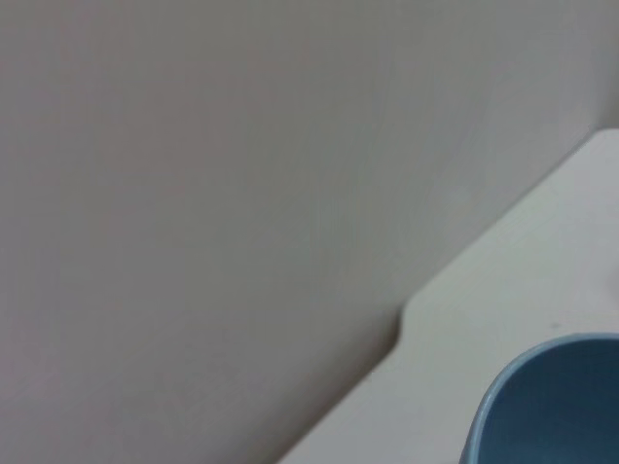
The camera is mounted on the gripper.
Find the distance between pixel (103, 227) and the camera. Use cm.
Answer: 24.7
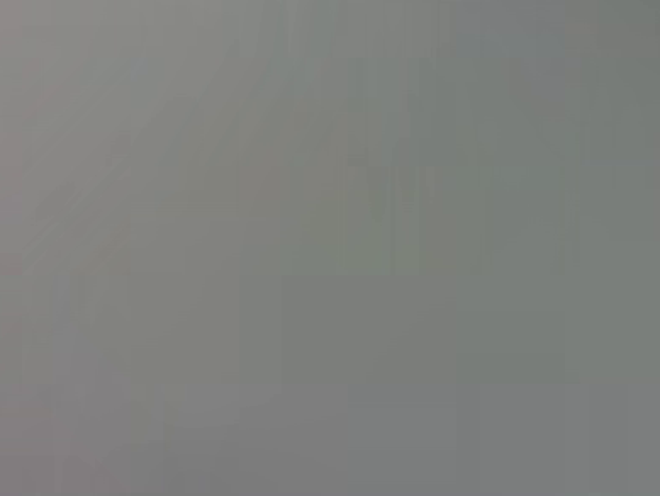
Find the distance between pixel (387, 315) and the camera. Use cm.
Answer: 48.0
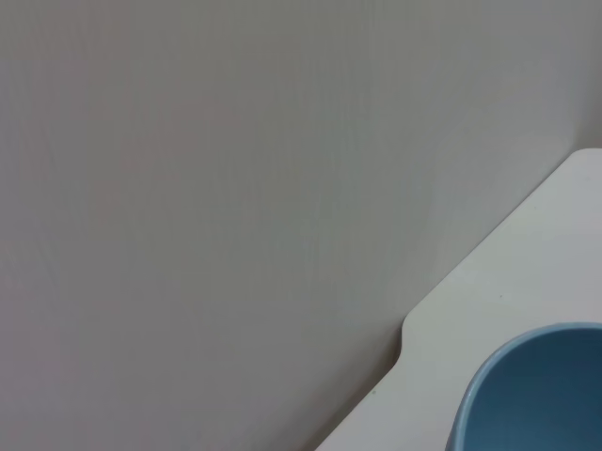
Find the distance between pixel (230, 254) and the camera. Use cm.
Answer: 31.4
